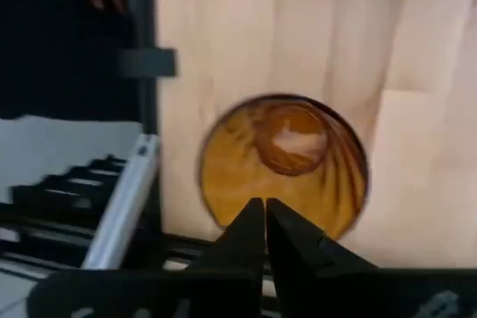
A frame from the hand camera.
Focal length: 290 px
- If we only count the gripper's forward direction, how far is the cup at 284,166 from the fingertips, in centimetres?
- 14.3 cm.
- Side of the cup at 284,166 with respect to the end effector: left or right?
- Right.
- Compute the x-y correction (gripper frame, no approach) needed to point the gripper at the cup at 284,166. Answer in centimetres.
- 2.8 cm right and 4.1 cm down.
